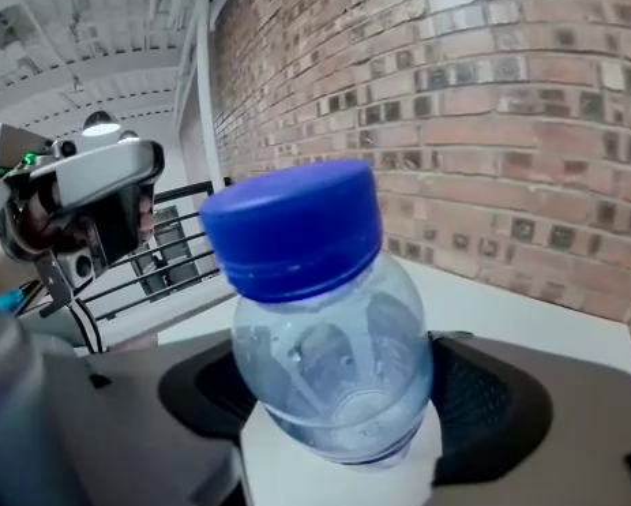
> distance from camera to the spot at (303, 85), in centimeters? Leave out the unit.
60.2
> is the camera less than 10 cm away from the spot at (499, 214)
no
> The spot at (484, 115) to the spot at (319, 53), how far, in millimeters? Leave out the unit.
554
